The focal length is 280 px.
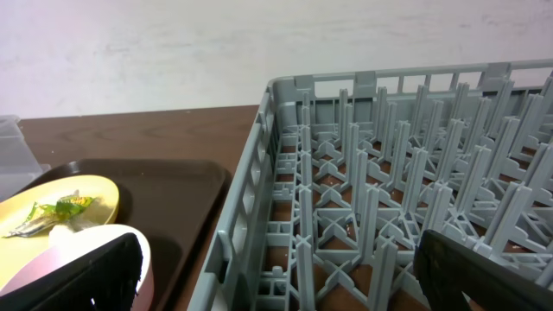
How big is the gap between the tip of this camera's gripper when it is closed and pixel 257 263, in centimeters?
16.6

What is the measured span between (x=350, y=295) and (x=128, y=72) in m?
0.597

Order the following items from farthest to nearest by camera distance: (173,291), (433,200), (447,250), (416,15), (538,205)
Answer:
1. (416,15)
2. (538,205)
3. (173,291)
4. (433,200)
5. (447,250)

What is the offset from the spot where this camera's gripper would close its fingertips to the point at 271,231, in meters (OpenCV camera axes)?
(-0.002, 0.048, 0.208)

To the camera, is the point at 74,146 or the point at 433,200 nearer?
the point at 433,200

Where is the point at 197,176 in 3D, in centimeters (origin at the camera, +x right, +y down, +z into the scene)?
(-11.1, 3.3, 40.7)

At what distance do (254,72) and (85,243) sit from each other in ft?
1.377

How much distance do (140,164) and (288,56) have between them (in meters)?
0.332

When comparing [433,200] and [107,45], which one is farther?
[107,45]

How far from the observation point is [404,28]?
1.654ft

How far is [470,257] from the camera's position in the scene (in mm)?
72

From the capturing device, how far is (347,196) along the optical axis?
336 millimetres

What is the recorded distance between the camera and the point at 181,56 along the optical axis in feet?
1.857

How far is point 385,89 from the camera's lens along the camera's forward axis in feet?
1.378

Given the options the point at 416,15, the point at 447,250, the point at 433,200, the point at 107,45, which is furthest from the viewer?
the point at 107,45

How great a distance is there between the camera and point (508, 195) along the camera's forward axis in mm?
214

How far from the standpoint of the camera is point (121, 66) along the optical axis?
0.591 meters

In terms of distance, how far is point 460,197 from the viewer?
287 mm

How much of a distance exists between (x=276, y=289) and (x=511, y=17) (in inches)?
23.34

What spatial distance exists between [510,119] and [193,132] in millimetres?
464

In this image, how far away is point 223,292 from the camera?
0.564ft

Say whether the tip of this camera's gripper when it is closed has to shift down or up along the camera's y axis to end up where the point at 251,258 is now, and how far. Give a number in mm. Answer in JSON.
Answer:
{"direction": "down", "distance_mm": 53}

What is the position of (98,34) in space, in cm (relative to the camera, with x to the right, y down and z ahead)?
(-35.4, -24.0, 55.9)

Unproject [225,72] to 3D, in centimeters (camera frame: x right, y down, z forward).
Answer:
(-10.0, -16.8, 57.5)

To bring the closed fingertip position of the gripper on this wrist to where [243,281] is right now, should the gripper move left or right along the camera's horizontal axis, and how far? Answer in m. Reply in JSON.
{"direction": "left", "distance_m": 0.023}

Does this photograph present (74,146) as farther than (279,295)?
Yes

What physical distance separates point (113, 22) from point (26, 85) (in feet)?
0.953
